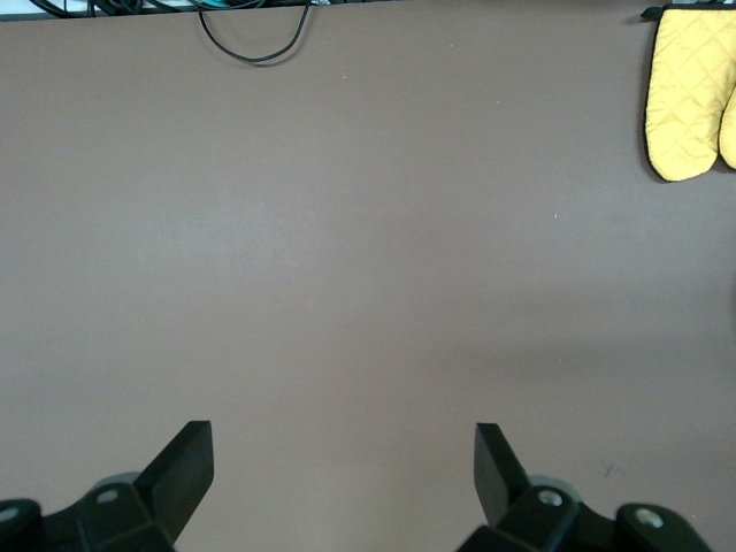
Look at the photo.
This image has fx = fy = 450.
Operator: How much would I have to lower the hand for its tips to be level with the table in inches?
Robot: The drop is 18.8 inches.
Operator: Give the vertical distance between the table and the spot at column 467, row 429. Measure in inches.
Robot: Its height is 0.0 inches.
